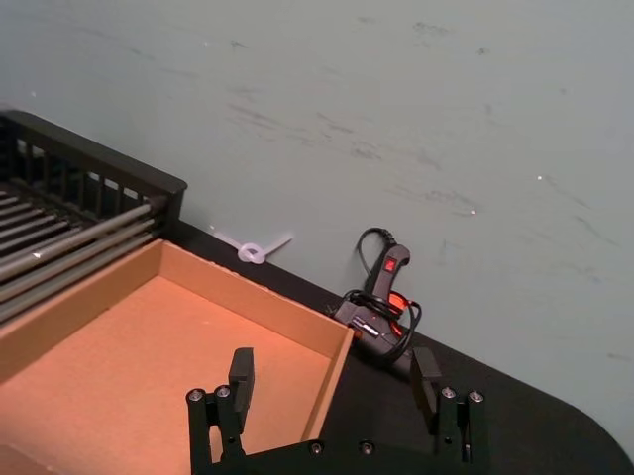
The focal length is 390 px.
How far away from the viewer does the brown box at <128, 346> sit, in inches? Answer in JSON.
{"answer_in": 11.7}
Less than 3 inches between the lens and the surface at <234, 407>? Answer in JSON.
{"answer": false}
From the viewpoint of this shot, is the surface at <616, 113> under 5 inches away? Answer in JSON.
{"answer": false}
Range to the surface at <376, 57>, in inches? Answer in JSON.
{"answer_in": 13.5}
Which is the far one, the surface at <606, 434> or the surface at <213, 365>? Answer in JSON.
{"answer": "surface at <606, 434>"}
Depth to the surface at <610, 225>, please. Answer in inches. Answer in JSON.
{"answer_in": 13.0}
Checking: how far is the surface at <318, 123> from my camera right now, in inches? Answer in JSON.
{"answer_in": 15.0}
